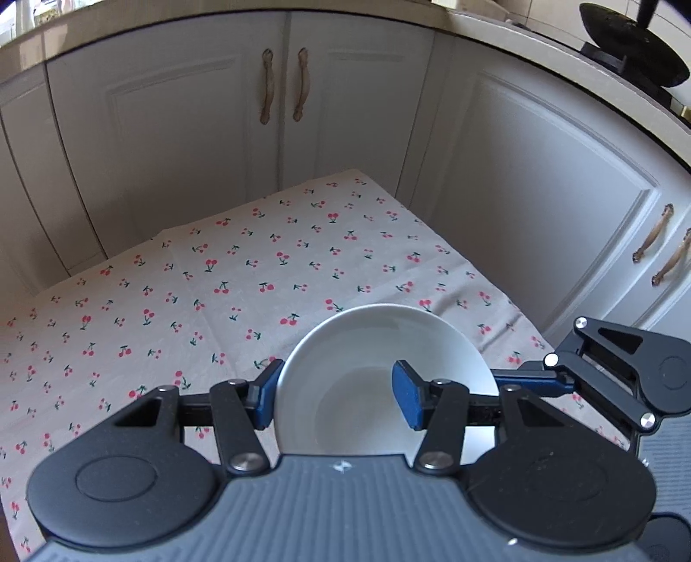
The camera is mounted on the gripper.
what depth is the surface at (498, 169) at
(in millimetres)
618 millimetres
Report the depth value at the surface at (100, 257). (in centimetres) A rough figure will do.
46 centimetres
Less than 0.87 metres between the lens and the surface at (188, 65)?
Yes
